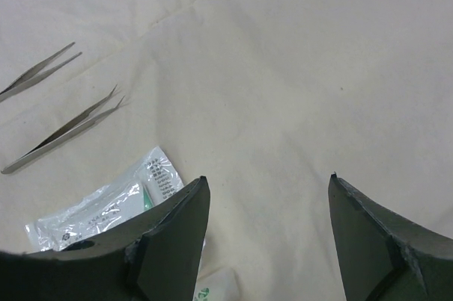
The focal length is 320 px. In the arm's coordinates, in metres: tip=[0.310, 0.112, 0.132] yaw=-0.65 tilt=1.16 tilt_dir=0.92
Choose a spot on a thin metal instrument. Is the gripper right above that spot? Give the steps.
Thin metal instrument: at (29, 78)
Spot straight below the gripper: (267, 207)
Offset right in the picture: about -0.220 m
Offset up in the picture: about 0.116 m
Picture right, in the arm's axes = (cos(yaw), sin(yaw)) = (cos(-0.65), sin(-0.65)) = (0.796, -0.605)
Picture up, in the arm's axes = (-sin(yaw), cos(yaw)) = (0.605, 0.796)
Move = offset right * picture right + offset up * picture up = -0.220 * (0.796, -0.605) + 0.116 * (0.605, 0.796) = (-0.105, 0.225) m
New position = tip + move = (0.310, 0.112) + (-0.105, 0.225) = (0.205, 0.337) m
Distance to move = sqrt((-0.105)^2 + 0.225^2) = 0.248 m
Lined up (within 0.02 m)? 0.248 >= 0.02, so no
